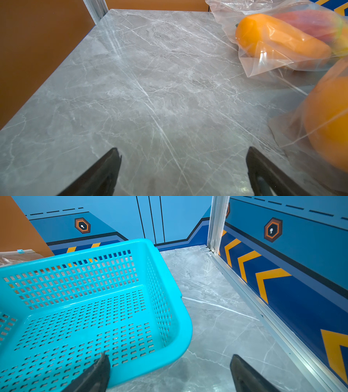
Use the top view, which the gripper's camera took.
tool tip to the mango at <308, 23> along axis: 18 cm.
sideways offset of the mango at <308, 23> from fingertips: 21 cm right.
